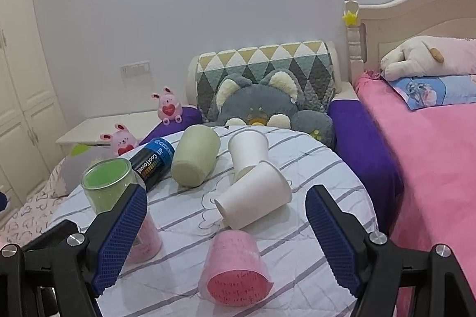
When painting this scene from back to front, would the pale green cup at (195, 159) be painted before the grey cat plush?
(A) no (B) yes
A
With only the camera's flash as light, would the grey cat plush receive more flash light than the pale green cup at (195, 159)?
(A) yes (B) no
B
